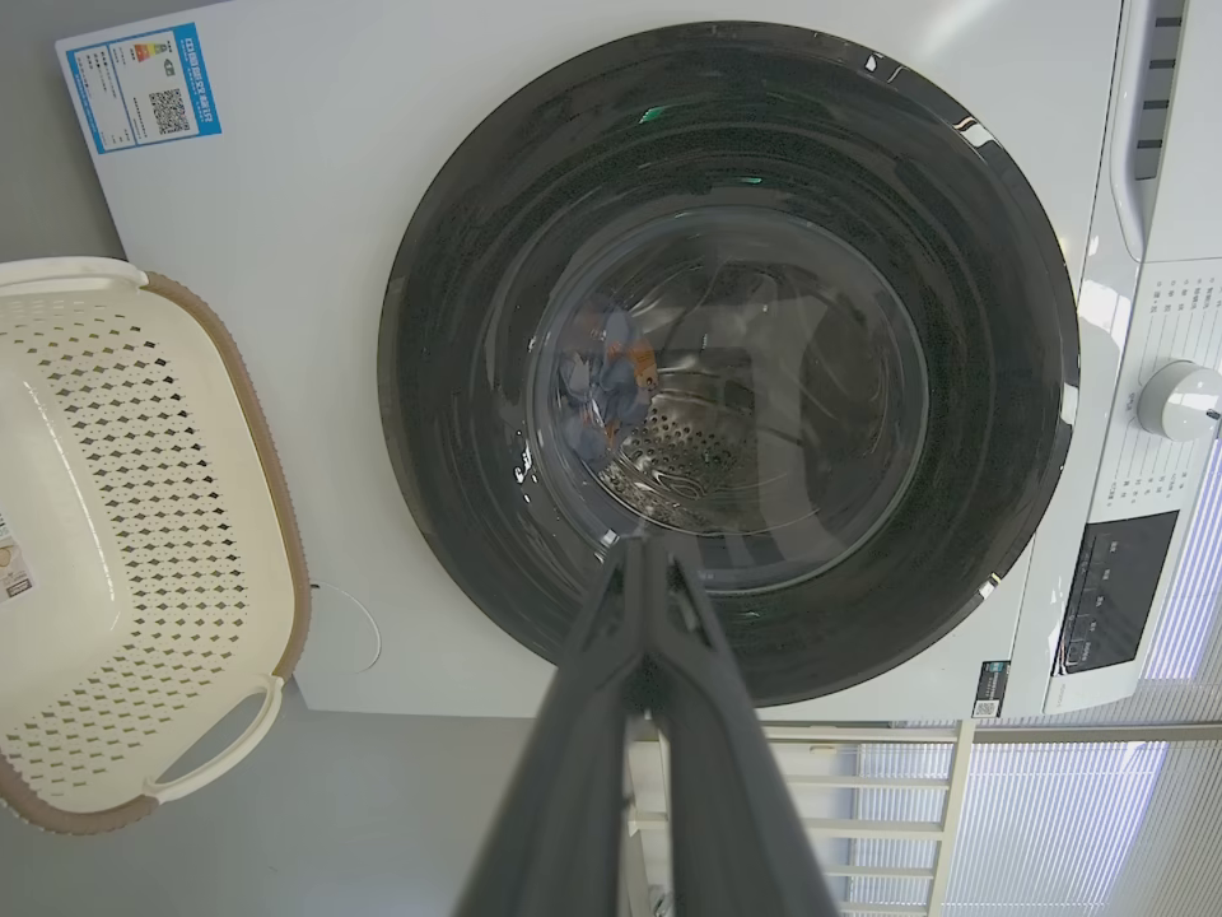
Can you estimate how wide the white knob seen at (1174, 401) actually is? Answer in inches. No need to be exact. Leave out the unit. 2
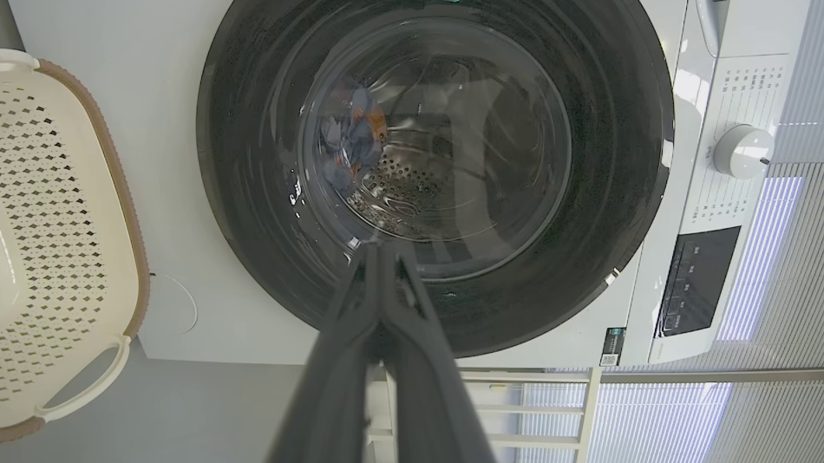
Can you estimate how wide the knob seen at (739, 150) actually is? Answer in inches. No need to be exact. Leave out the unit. 2
